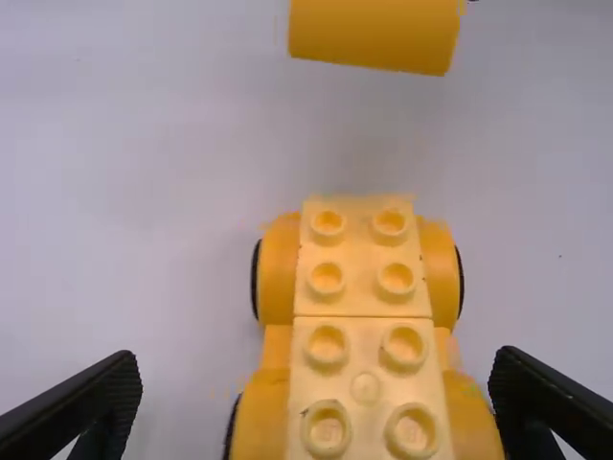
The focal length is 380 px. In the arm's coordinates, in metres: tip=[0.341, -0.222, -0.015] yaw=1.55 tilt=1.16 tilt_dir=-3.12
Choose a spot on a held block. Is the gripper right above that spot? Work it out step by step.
Held block: at (366, 387)
Spot straight below the gripper: (316, 369)
Offset right in the picture ≈ 0.012 m
Offset up in the picture ≈ -0.010 m
Picture right, in the arm's axes = (cos(yaw), sin(yaw)) = (cos(1.55), sin(1.55)) = (0.021, 1.000)
Picture up, in the arm's axes = (-sin(yaw), cos(yaw)) = (-1.000, 0.021)
Move = offset right · picture right + offset up · picture up = 0.012 · (0.021, 1.000) + (-0.010) · (-1.000, 0.021) = (0.010, 0.012) m
Goal = tip + move = (0.341, -0.222) + (0.010, 0.012) = (0.351, -0.210) m
Length of the move = √(0.010² + 0.012²) = 0.016 m
Lined up (within 0.02 m)? 0.016 < 0.02, so yes
